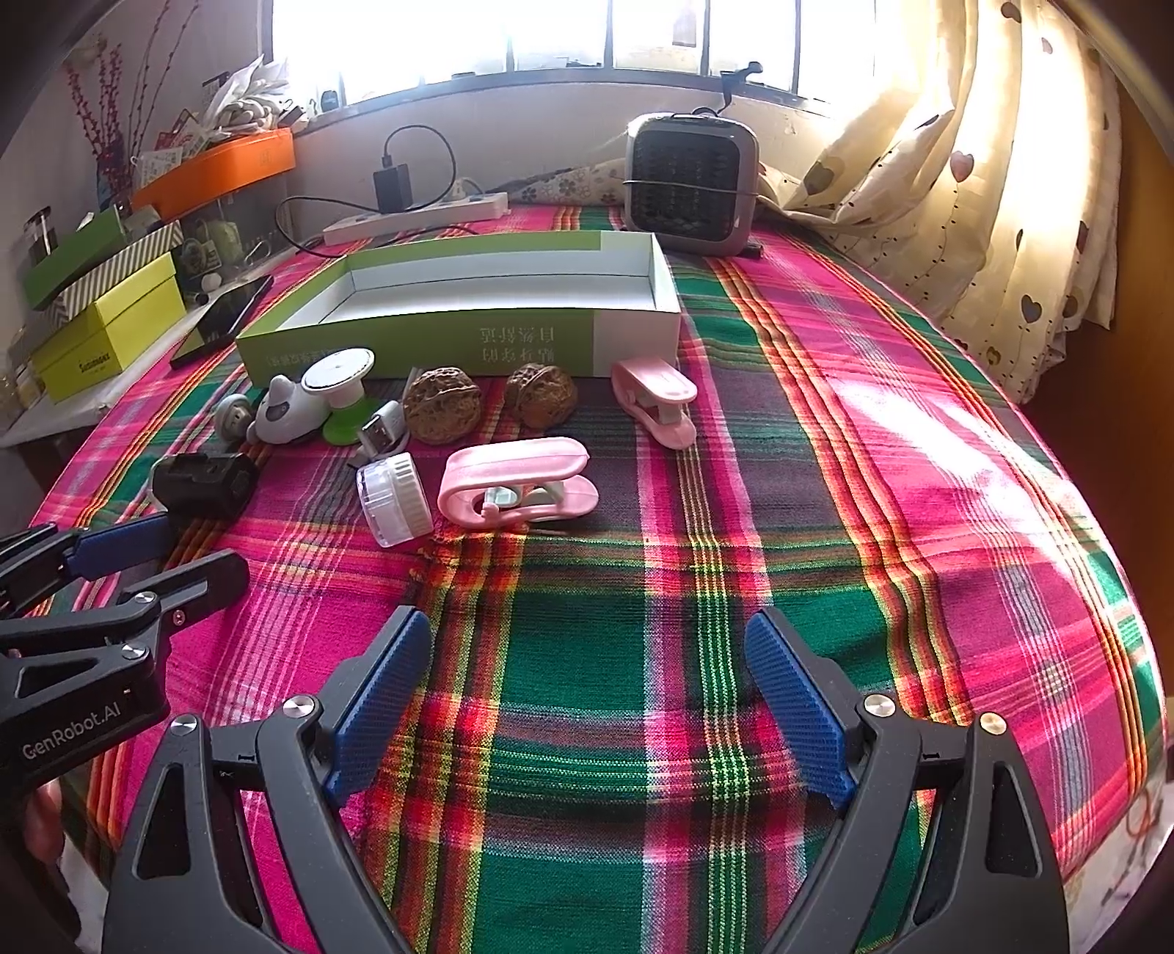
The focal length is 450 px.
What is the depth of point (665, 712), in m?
0.103
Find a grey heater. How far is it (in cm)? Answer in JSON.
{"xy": [690, 184], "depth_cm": 31.4}
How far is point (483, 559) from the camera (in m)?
0.136
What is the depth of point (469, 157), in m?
0.520
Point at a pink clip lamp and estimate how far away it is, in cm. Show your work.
Pixel: (514, 481)
Edges: (439, 492), (581, 475)
Size in pixels = √((581 − 439)² + (492 − 475)²) = 143 px
Physical size ≈ 4.3 cm
Depth = focal length × physical size ÷ size in pixels = 450 × 4.3 ÷ 143 = 13.5 cm
